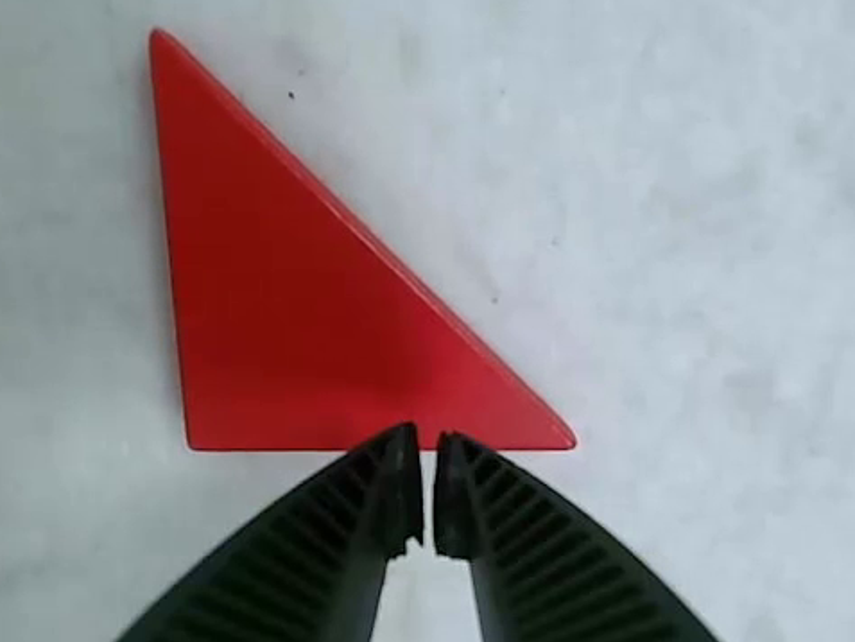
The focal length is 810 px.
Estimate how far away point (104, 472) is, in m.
0.151
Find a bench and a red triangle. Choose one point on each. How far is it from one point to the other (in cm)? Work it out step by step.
Bench: at (750, 194), depth ≈ 13.6 cm
Red triangle: at (284, 311), depth ≈ 13.7 cm
Offset across the image ≈ 8.1 cm
Depth offset = 13.7 − 13.6 = 0.1 cm
Total distance = √(offset across the image² + depth offset²) = √(8.1² + 0.1²) = 8.1 cm
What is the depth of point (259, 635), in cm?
8.7
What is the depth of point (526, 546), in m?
0.102
